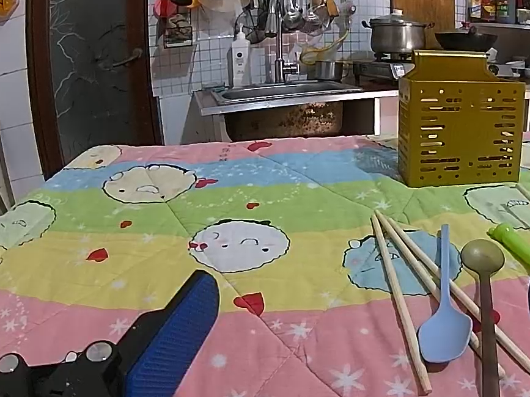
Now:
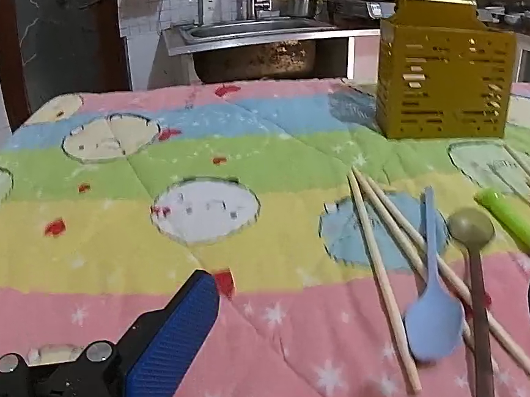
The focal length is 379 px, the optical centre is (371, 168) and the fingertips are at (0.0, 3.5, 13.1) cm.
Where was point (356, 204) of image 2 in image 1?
[378, 241]
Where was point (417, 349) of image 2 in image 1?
[428, 356]
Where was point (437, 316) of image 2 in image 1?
[447, 328]
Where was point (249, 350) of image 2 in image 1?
[275, 357]
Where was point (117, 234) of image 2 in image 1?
[156, 262]
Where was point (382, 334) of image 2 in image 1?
[397, 345]
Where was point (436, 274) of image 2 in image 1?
[448, 295]
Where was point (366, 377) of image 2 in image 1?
[380, 381]
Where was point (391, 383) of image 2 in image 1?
[403, 385]
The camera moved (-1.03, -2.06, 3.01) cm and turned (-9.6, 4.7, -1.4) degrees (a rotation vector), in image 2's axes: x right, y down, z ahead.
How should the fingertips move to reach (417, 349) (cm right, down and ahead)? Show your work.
Match in image 1: (428, 356)
Lens distortion: noticeable, but triangulation still works here
Without the rotation = (428, 356) rotated by (9.6, -4.7, 1.4) degrees = (390, 282)
Shift in y = 282 - 349 = -67 px
Pixels from centre = 282 - 168 = 114 px
Depth = (focal length · move down - pixels from centre · move ahead) / shift = (379 · (-2.06) - 114 · 3.01) / (-67) = (-780.74 - 343.14) / (-67) = -1123.88 / (-67) = 16.8 cm
Right of the camera ≈ 2.2 cm
Down from the camera ≈ 8.9 cm
Offset = (right, down, depth) - fingertips = (2.2, 8.9, 16.8) - (0.0, 3.5, 13.1) = (2.2, 5.4, 3.7) cm
Between the fingers? no
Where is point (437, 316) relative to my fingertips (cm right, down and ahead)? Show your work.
Match in image 1: (447, 328)
Lens distortion: too large to triangulate
Estimated depth ≈ 19.5 cm
Right of the camera ≈ 3.6 cm
Down from the camera ≈ 8.2 cm
Offset = (right, down, depth) - fingertips = (3.6, 8.2, 19.5) - (0.0, 3.5, 13.1) = (3.6, 4.7, 6.4) cm
Between the fingers? no
